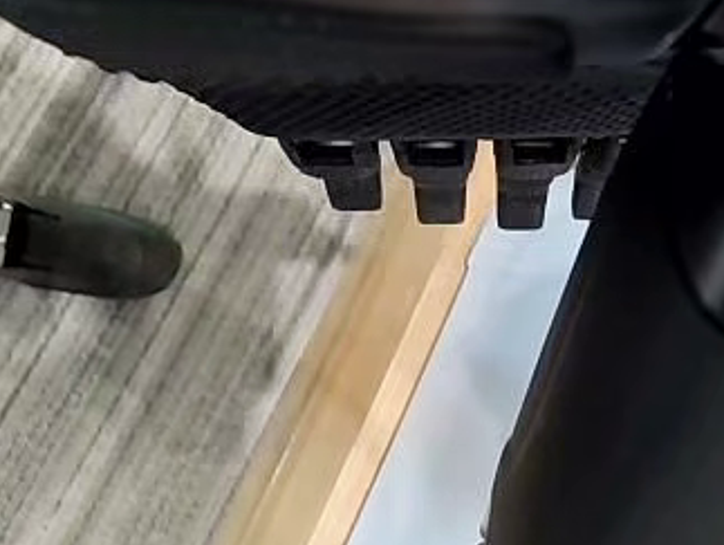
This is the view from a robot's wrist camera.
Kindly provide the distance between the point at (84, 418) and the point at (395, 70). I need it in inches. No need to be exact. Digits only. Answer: 22
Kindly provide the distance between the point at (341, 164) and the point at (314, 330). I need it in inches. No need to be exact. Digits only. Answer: 19
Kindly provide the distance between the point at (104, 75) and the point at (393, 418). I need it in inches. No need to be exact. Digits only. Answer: 14
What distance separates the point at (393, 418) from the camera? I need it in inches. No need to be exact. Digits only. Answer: 17
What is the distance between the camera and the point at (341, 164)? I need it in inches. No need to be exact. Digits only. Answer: 5
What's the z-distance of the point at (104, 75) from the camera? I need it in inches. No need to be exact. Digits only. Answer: 22
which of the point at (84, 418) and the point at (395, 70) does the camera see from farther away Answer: point at (84, 418)
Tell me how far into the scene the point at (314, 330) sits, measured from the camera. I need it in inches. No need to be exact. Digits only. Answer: 24
